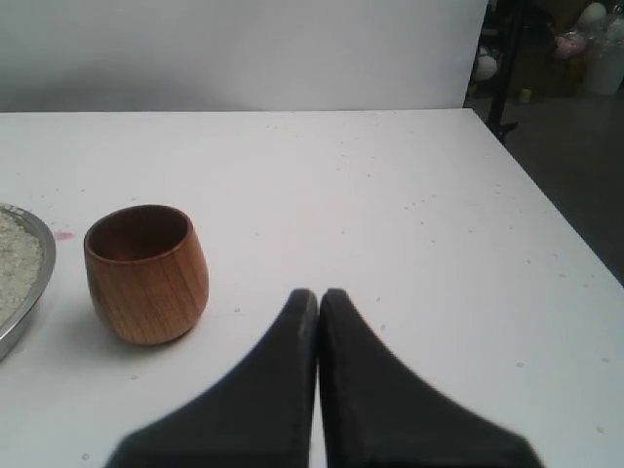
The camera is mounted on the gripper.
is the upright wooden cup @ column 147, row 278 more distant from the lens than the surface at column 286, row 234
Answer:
no
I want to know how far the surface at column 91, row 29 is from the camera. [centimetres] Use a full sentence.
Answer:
The range from the camera to the surface at column 91, row 29 is 65.6 centimetres.
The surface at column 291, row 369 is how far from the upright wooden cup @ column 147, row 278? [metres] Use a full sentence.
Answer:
The Euclidean distance from the upright wooden cup @ column 147, row 278 to the surface at column 291, row 369 measures 0.239 metres.
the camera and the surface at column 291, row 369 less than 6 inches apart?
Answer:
yes
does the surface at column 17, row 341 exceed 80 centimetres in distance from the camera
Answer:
no
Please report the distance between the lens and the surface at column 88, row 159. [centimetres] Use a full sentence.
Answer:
The surface at column 88, row 159 is at a depth of 56.0 centimetres.
